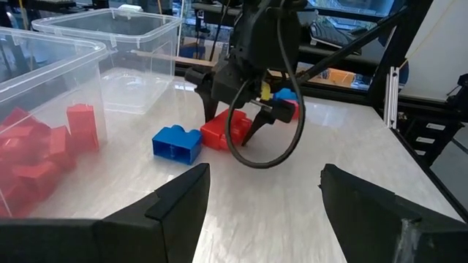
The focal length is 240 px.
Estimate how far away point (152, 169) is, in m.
0.336
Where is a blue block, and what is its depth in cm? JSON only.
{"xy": [175, 143], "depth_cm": 34.3}
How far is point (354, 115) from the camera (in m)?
0.561
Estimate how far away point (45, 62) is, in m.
0.333
